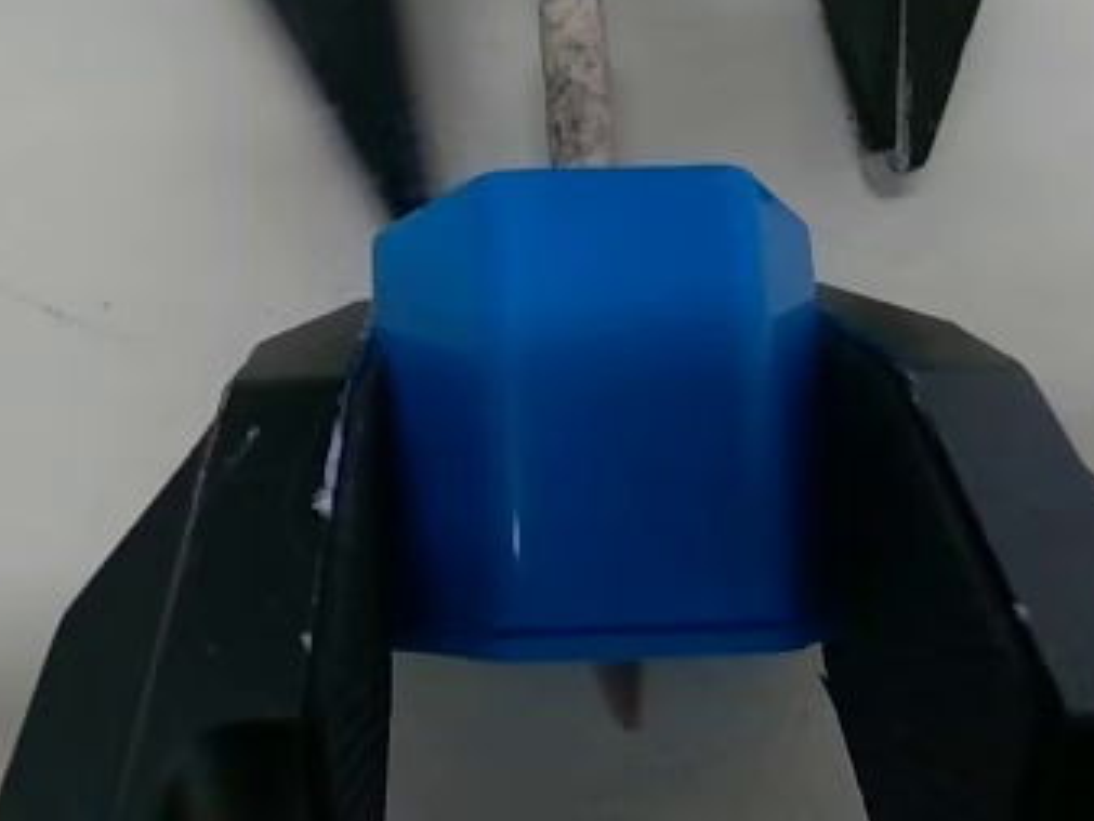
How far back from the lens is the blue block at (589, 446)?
7.6 centimeters from the camera.

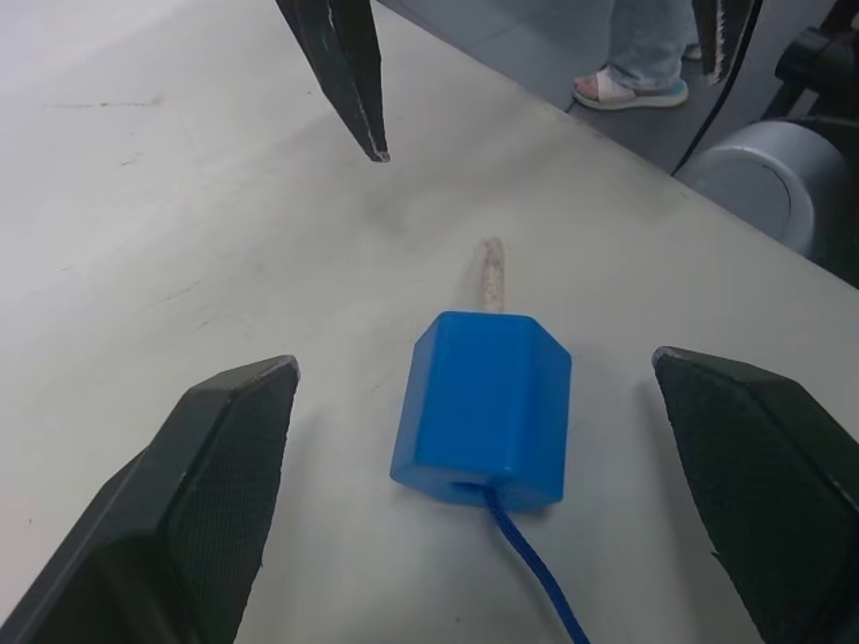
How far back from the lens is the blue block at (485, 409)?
8.7 centimeters from the camera.

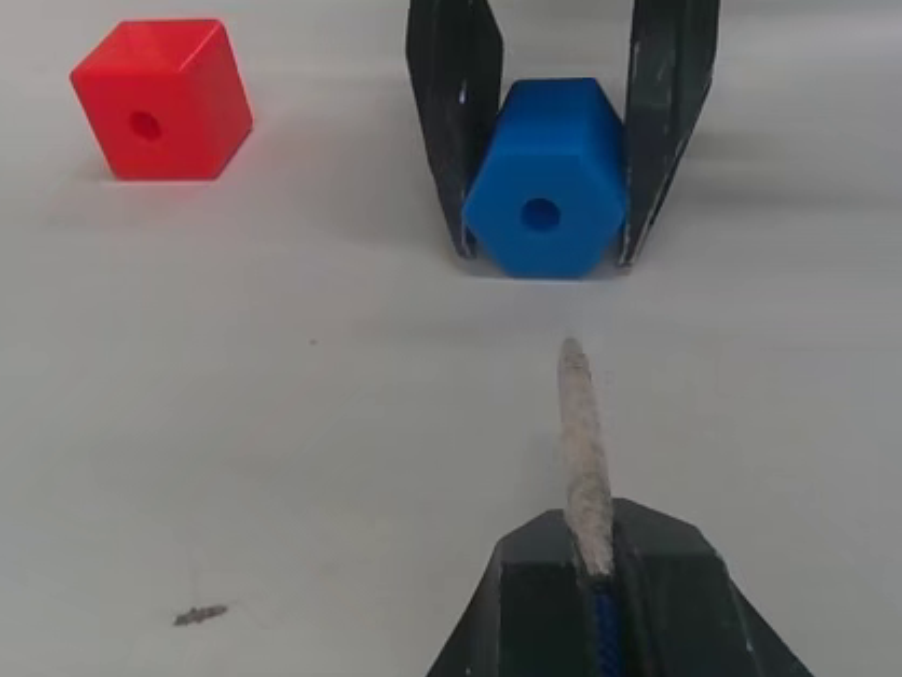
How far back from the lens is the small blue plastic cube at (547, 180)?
15.6 centimeters from the camera.

